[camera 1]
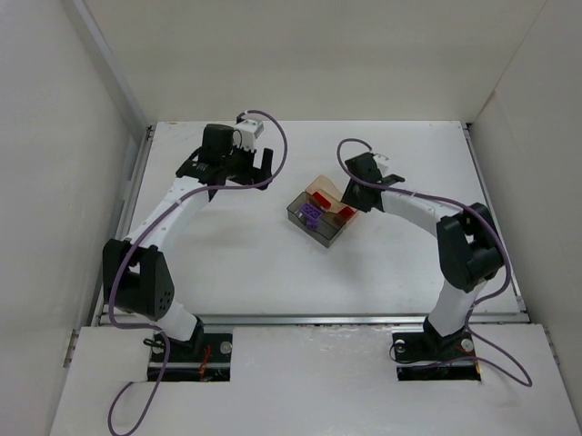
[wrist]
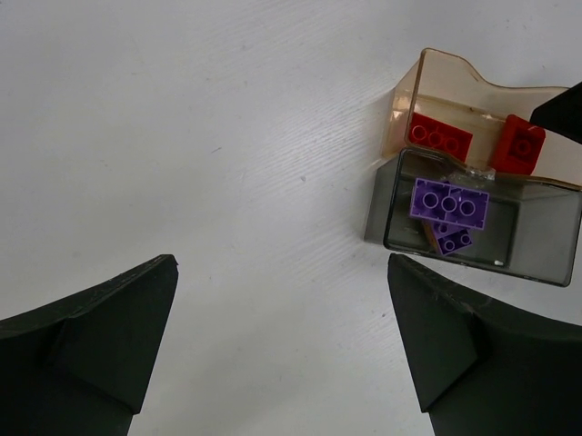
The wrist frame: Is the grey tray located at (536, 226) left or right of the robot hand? right
